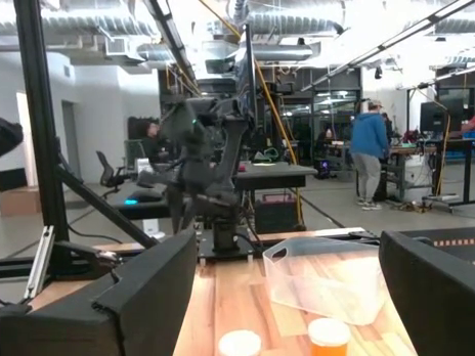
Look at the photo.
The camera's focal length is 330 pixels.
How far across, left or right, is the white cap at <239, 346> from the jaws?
Left: 3.5 centimeters
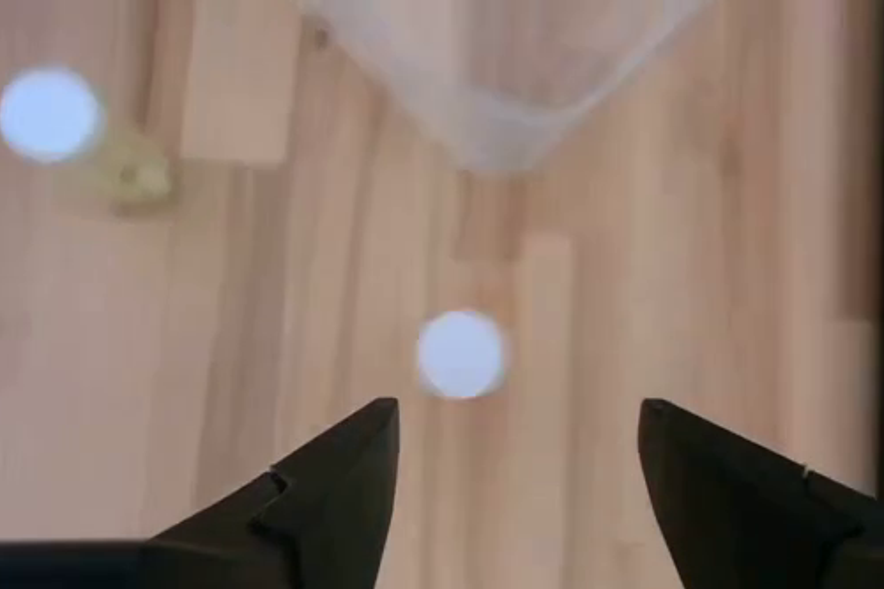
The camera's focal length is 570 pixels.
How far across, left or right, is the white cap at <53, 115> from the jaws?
Left: 13.1 centimeters
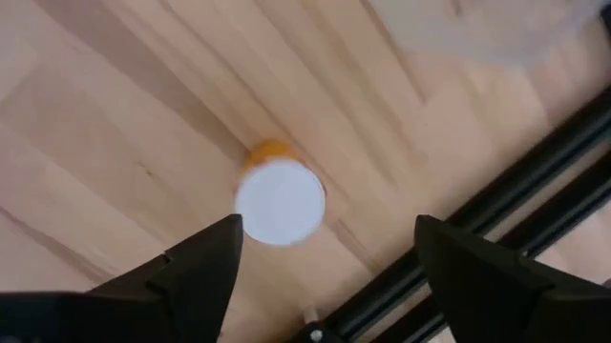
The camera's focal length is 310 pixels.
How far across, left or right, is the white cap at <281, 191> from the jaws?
Left: 2.2 centimeters
